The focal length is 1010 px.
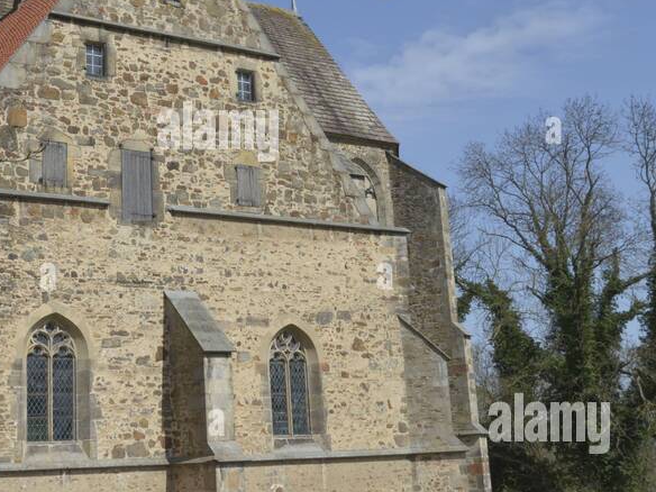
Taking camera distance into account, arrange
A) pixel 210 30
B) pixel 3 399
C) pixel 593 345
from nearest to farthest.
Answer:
pixel 3 399 < pixel 210 30 < pixel 593 345

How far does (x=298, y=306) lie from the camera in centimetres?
1829

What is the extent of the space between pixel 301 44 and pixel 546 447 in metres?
14.1

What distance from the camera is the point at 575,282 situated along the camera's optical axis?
1295 inches

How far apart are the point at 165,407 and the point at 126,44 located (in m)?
6.25

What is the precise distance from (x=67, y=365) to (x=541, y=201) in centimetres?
2275

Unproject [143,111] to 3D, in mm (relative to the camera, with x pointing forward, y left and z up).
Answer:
(17207, 3198, 2323)

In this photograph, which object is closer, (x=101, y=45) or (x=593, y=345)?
(x=101, y=45)

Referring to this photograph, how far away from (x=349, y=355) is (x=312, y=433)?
5.29 ft

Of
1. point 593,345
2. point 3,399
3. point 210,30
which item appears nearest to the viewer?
point 3,399

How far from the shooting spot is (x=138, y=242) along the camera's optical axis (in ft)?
54.6

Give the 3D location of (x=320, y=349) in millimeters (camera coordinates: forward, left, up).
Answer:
(18333, 154, -1847)

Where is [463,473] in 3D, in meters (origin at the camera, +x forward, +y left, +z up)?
(20.35, -2.58, -4.39)

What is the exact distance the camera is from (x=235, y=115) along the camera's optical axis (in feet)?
60.6

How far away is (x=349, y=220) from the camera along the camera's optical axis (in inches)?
761

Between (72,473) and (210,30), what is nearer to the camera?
(72,473)

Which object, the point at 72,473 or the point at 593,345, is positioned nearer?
the point at 72,473

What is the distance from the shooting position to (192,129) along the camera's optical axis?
1783 cm

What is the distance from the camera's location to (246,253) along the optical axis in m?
17.8

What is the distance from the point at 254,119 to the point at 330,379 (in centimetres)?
493

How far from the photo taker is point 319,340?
1837 centimetres

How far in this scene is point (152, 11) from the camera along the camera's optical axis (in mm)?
17682

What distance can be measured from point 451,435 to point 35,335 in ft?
26.2
